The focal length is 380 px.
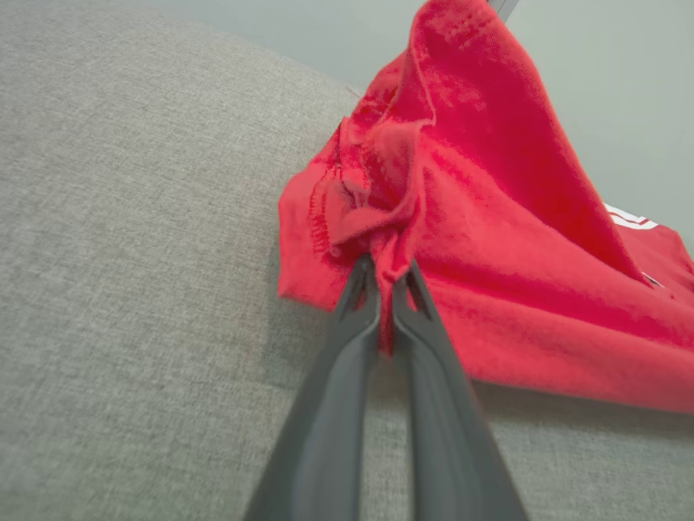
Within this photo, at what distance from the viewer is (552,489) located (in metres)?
0.140

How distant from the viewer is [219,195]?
0.176 meters

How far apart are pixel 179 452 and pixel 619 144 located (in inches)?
31.35

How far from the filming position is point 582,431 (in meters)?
0.160

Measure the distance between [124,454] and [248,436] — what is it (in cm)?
3.3

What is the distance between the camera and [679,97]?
556 millimetres

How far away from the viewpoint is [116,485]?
4.03 inches

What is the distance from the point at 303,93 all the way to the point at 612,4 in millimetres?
526

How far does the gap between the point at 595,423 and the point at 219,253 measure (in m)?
0.184

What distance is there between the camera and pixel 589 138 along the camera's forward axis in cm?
62.7

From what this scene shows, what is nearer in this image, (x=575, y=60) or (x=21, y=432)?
(x=21, y=432)

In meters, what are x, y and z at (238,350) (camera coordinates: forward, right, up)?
(0.134, -0.038, -0.031)

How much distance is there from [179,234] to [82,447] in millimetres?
80

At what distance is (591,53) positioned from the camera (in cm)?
52.9

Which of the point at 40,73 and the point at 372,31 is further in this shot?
the point at 372,31

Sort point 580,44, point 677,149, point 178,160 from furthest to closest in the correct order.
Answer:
point 677,149 → point 580,44 → point 178,160

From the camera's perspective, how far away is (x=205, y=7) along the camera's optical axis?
0.564 m

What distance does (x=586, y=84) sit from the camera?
56.3cm

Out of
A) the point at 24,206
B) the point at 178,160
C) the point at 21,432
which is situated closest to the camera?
the point at 21,432

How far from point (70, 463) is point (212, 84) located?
0.215 meters

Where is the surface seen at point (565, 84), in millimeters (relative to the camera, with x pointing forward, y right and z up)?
(568, 360, 290)

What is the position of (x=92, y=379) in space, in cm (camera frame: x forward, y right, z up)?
(11.5, -7.5, -3.5)

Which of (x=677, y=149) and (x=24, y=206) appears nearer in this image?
(x=24, y=206)
